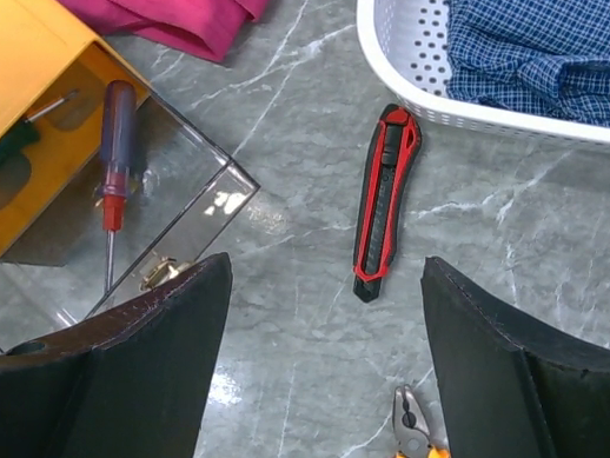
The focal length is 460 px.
I want to know how far the spot at (465, 373) is from the camera.
[a] 2.2 in
[b] 3.8 in
Answer: [b] 3.8 in
In this photo, does the spot at (68, 250) lie less than 30 in from the point the shot was taken from?
[a] Yes
[b] No
Answer: [a] Yes
Find which of the table at (567, 234) and the white basket at (396, 81) lies farther from the camera.
[a] the table
[b] the white basket
Answer: [a] the table
Could you estimate how far the blue cloth at (567, 11) is from the camera?
[a] 12.9 in
[b] 18.8 in
Answer: [a] 12.9 in
Depth estimate for the spot at (368, 331), please.
[a] 14.4 in
[b] 3.9 in
[c] 7.5 in
Answer: [a] 14.4 in
How far is the spot at (68, 250) to the table at (567, 234)?
[a] 24.3 in
[b] 16.3 in
[c] 10.9 in
[d] 7.3 in
Answer: [b] 16.3 in
